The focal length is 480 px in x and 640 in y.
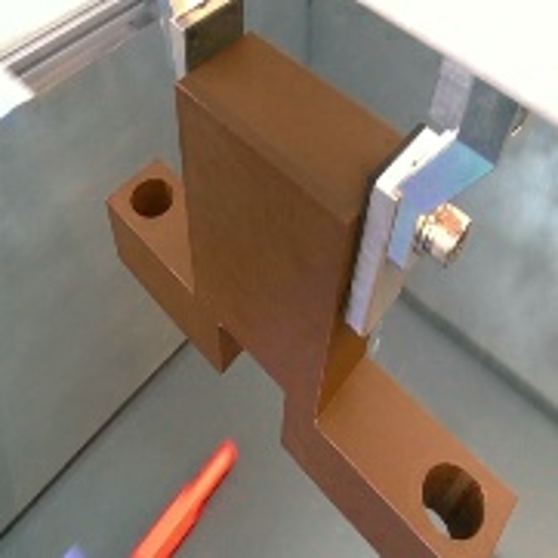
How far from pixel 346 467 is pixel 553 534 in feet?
1.04

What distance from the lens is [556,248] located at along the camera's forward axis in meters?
0.45

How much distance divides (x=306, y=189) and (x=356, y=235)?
0.050 feet

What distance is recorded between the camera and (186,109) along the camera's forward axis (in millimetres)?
144

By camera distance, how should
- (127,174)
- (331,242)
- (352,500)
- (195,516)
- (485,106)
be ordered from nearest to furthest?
(485,106), (331,242), (352,500), (195,516), (127,174)

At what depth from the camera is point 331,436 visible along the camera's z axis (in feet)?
0.56

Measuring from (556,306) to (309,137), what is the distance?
398 millimetres

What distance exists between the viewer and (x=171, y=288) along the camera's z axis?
0.703ft

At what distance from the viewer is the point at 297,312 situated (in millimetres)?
148

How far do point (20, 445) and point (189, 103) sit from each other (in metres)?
0.33

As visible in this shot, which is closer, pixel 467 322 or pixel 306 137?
pixel 306 137

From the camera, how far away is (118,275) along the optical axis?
42.9cm

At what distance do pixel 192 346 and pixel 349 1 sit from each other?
33.0 cm

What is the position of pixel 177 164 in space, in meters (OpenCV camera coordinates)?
(-0.099, -0.083, 0.469)

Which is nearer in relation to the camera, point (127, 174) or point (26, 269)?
point (26, 269)

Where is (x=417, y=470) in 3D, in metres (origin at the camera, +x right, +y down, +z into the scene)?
(0.048, 0.050, 0.168)

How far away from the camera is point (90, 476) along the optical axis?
39.9 cm

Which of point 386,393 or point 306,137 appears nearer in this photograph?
point 306,137

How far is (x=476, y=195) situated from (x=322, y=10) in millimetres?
234

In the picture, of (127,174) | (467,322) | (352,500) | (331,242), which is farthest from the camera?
(467,322)

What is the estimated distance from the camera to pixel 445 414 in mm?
445

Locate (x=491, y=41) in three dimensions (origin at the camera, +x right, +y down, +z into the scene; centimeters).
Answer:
(2.9, -2.4, 6.9)

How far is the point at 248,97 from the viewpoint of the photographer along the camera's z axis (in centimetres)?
14.1
